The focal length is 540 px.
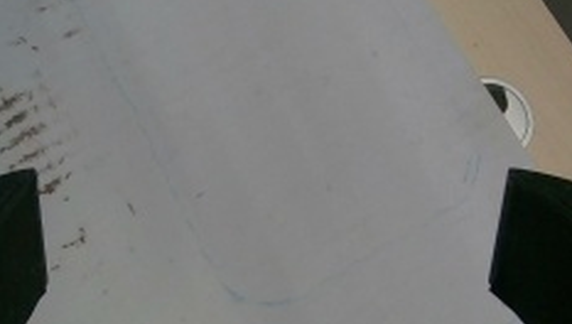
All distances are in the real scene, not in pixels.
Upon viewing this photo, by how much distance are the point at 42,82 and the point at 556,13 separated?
1.152 meters

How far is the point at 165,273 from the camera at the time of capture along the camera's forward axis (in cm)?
28.8

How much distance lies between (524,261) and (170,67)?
0.849 ft

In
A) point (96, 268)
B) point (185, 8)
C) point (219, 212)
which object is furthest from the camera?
point (185, 8)

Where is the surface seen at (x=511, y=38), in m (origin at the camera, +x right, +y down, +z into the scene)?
(0.154, -0.086, 0.391)

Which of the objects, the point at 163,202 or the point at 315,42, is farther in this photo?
the point at 315,42

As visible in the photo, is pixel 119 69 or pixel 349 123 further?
pixel 349 123

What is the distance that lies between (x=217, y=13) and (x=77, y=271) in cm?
17.5

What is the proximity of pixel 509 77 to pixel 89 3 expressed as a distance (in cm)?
28.1

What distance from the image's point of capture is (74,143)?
293 mm

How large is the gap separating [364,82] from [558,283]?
262 millimetres

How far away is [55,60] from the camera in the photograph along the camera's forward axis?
302 mm

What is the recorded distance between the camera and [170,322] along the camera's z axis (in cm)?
28.2

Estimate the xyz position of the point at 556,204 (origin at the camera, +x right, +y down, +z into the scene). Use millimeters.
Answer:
(40, 6, 85)

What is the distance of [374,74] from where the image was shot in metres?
0.341

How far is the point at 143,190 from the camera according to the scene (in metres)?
0.295

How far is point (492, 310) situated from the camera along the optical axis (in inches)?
12.68

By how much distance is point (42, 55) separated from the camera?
11.87 inches

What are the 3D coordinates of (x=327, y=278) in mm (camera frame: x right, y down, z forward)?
(22, 66, 306)

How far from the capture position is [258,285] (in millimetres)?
297

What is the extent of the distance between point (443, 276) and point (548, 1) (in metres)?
1.051

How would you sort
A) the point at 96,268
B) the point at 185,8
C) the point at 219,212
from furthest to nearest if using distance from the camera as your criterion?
the point at 185,8, the point at 219,212, the point at 96,268

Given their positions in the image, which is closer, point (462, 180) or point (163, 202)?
point (163, 202)
